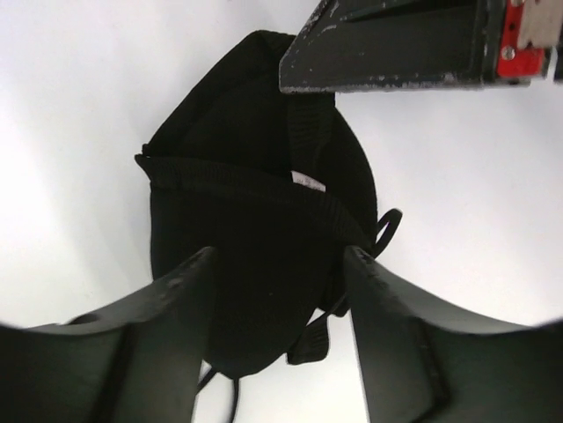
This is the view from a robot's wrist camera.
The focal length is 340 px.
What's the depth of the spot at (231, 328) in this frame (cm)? 18.8 centimetres
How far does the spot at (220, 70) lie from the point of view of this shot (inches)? 6.7 inches
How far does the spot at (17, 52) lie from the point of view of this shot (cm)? 21.3 centimetres
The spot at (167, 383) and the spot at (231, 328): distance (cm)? 10.6 centimetres
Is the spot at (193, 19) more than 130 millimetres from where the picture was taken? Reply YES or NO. YES
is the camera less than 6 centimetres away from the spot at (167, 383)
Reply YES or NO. NO
